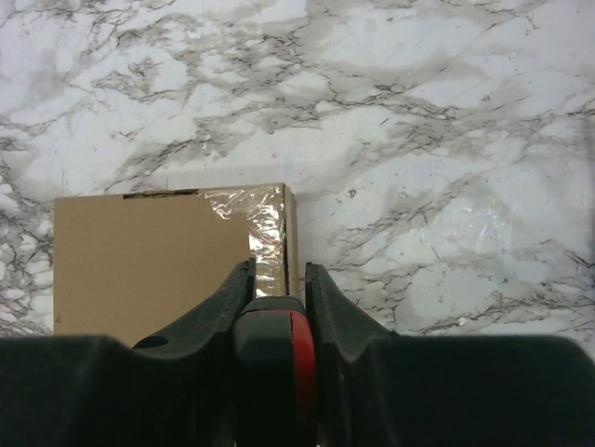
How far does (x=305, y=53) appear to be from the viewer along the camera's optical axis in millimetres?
319

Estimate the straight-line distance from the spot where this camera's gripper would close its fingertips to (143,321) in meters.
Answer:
0.160

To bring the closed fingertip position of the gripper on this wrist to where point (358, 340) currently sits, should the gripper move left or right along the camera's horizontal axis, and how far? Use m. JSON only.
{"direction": "right", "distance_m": 0.018}

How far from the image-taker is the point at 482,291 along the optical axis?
0.284 m

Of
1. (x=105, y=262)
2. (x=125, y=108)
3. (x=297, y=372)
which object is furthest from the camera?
(x=125, y=108)

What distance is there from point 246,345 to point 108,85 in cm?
35.6

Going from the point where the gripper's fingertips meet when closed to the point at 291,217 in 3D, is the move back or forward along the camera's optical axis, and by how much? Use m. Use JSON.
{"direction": "forward", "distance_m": 0.119}

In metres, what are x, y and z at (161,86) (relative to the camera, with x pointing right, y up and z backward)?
(-0.131, 0.131, -0.340)

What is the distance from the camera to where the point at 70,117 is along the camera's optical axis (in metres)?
0.354

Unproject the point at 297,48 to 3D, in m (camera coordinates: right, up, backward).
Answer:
(-0.003, 0.156, -0.321)

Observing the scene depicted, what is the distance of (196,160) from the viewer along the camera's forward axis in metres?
0.329

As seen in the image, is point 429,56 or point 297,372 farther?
point 429,56

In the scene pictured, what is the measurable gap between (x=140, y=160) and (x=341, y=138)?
0.187m

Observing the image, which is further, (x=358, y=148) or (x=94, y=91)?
(x=94, y=91)

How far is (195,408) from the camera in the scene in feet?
0.196

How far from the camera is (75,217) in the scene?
0.271 meters

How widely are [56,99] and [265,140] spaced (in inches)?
8.71

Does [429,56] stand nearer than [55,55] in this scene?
Yes

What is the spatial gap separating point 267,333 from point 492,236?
0.254 m

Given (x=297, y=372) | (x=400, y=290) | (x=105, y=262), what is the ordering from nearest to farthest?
(x=297, y=372) < (x=105, y=262) < (x=400, y=290)

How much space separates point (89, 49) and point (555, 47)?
0.418 m

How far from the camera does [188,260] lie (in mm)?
256

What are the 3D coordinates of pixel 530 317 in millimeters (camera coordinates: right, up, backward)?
(177, -70, -277)

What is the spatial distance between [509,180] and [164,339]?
292mm

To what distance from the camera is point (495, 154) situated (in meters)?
0.288

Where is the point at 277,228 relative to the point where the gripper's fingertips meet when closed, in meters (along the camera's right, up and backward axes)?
(-0.009, 0.018, -0.095)

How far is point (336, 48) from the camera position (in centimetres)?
31.5
